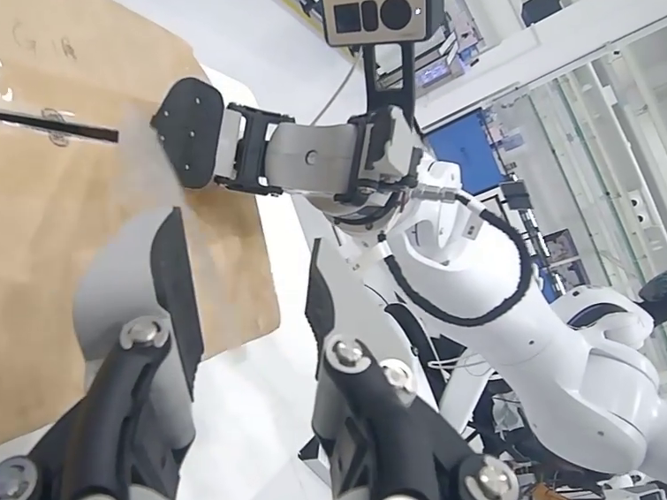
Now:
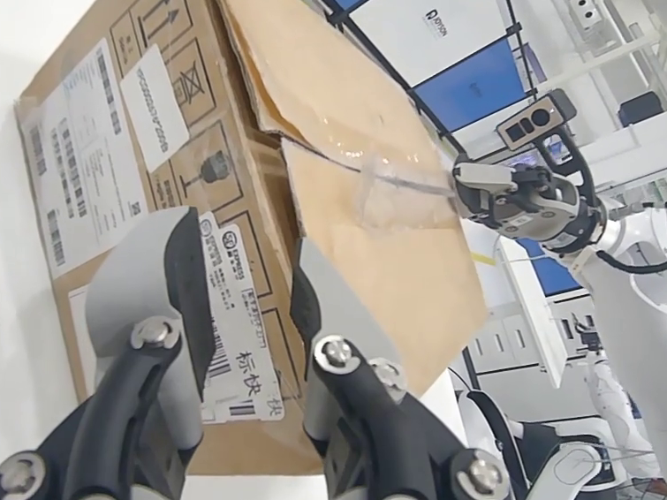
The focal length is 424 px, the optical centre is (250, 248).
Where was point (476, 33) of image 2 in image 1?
out of view
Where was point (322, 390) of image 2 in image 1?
on the gripper
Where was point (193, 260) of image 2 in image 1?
moved
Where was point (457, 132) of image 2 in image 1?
hidden
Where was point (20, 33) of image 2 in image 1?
out of view
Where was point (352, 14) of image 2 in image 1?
out of view
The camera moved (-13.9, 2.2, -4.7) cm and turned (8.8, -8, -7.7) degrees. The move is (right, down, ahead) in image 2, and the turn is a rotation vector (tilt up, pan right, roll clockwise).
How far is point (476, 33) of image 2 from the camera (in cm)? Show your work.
Same point in image 1: out of view, so can't triangulate
Depth by eye ~ 344.2 cm
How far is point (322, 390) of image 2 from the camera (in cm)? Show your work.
Same point in image 1: it moves with the camera, so can't triangulate
Depth by eye ~ 8.7 cm
